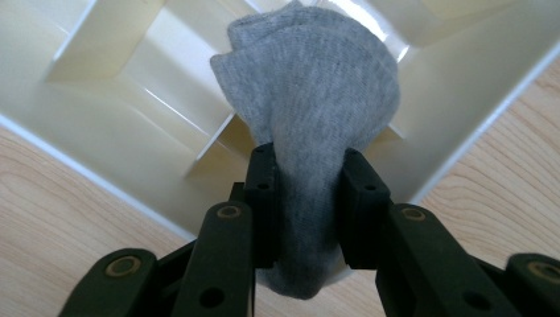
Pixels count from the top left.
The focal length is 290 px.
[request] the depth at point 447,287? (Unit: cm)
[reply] It's about 4.8 cm away.
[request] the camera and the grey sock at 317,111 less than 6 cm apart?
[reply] no
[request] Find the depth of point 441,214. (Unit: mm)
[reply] Roughly 177 mm.
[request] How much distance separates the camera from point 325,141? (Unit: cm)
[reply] Maybe 8.4 cm.
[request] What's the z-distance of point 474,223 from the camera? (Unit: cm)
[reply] Approximately 18.0 cm.
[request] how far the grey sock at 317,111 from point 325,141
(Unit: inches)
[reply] About 0.4 in apart.
